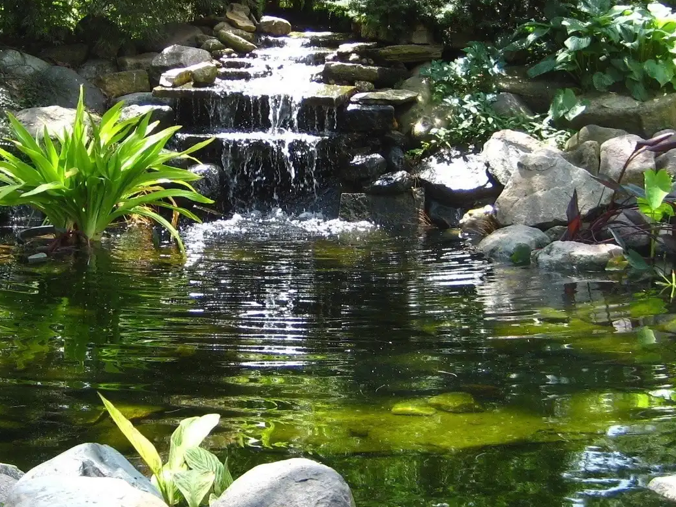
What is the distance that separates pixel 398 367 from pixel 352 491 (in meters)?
1.18

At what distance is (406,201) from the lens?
8402 millimetres

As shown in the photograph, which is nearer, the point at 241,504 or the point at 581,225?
the point at 241,504

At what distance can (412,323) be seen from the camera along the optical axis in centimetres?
480

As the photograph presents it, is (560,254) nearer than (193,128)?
Yes

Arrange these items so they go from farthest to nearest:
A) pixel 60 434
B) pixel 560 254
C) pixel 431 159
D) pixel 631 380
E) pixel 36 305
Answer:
pixel 431 159 → pixel 560 254 → pixel 36 305 → pixel 631 380 → pixel 60 434

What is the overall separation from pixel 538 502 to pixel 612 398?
1.02 meters

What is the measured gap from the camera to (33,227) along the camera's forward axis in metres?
7.30

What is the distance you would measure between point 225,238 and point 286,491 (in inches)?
196

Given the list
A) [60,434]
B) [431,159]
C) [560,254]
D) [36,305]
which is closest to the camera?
[60,434]

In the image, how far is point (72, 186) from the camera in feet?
20.7

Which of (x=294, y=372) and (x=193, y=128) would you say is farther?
(x=193, y=128)

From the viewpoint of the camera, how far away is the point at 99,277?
18.9 ft

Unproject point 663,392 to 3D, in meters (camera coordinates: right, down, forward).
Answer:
(1.23, 0.52, 3.80)

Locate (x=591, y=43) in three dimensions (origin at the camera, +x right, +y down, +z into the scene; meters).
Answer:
(2.31, -1.92, 8.91)

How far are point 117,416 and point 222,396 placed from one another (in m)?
1.09

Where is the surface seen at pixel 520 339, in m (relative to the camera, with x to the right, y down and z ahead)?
(0.82, 0.39, 4.50)

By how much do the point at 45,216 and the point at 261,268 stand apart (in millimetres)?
2098

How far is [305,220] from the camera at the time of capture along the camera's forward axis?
8.40 meters

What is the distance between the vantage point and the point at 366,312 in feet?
16.4

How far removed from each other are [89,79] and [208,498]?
26.7 feet

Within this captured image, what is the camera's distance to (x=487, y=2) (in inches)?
387

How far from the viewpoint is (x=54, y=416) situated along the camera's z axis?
340cm
